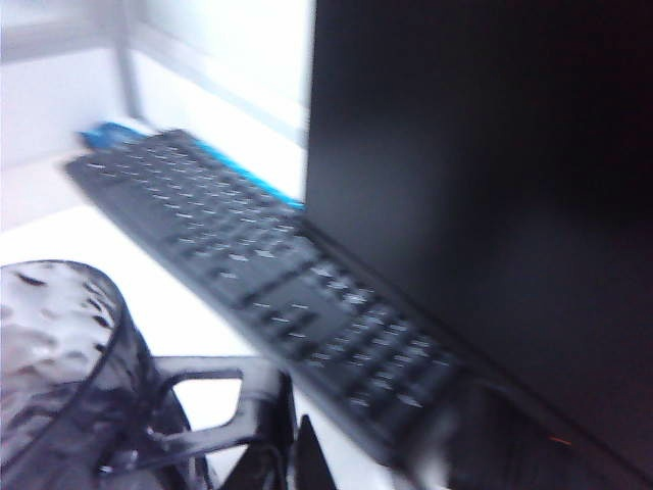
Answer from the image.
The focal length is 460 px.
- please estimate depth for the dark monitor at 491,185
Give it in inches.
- Roughly 7.4 in.
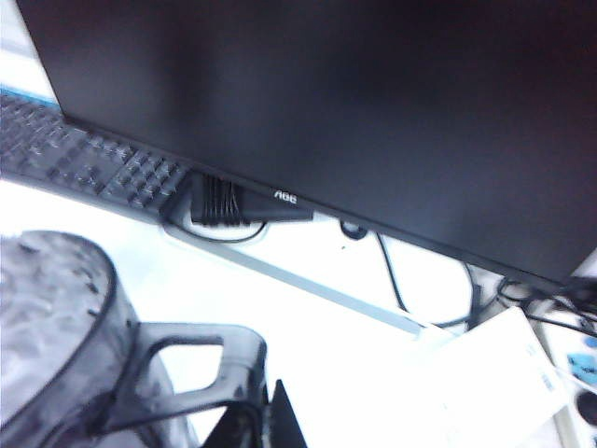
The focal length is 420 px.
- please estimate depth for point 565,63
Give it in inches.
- Roughly 9.3 in.
